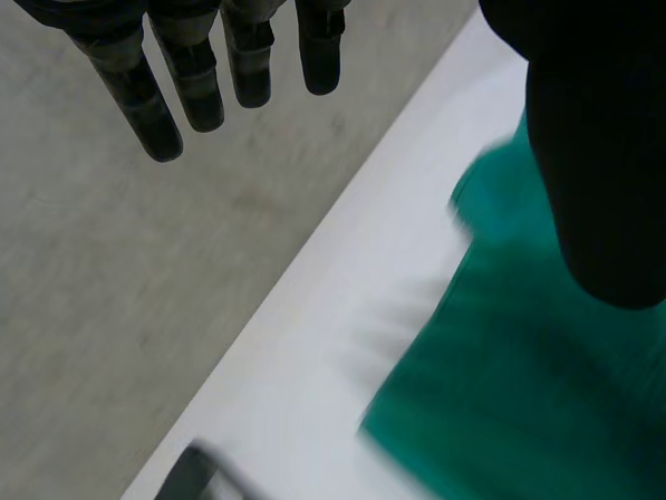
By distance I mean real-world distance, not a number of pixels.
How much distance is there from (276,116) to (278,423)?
0.456 meters

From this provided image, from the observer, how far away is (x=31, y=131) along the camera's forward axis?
0.534m

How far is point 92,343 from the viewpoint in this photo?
55.8 cm

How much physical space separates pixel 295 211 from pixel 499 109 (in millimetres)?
343

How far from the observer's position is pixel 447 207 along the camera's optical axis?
0.350 metres

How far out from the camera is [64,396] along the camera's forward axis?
0.546 meters

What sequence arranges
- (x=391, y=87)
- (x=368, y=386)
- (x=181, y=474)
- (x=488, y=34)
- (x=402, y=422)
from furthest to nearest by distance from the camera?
(x=391, y=87) → (x=488, y=34) → (x=181, y=474) → (x=368, y=386) → (x=402, y=422)

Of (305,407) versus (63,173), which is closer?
(305,407)

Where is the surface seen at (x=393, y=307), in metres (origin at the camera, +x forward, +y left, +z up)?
(0.315, -0.043, -0.041)

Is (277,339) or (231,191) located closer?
(277,339)

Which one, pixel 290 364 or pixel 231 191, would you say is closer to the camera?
pixel 290 364

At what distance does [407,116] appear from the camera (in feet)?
2.181

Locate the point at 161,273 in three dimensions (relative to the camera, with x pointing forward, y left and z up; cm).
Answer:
(58.9, 23.2, -3.3)

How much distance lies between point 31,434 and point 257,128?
493 millimetres

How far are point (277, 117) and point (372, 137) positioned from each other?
15.6cm

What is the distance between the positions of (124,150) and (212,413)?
1.162ft

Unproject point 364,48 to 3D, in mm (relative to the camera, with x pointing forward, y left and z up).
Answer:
(701, -50, 322)

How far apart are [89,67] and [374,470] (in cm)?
58.5

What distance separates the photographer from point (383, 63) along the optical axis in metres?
0.714

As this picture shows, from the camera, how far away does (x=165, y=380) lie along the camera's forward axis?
1.939 feet

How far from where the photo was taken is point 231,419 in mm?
425

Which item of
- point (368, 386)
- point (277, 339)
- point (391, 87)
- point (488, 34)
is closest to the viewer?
point (368, 386)

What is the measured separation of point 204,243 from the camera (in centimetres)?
61.0
